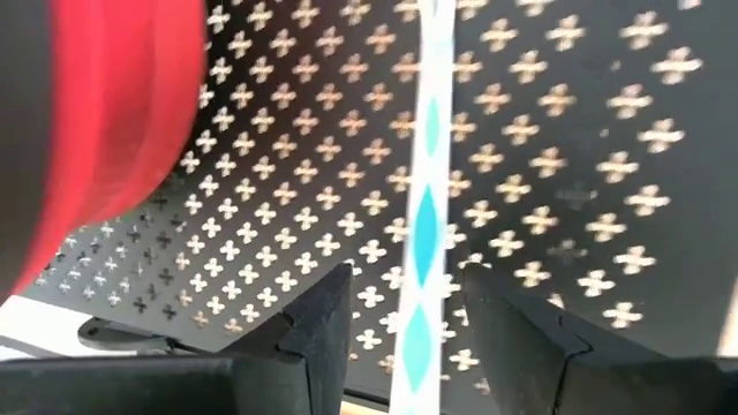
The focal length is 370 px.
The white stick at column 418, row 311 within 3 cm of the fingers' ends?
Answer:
yes
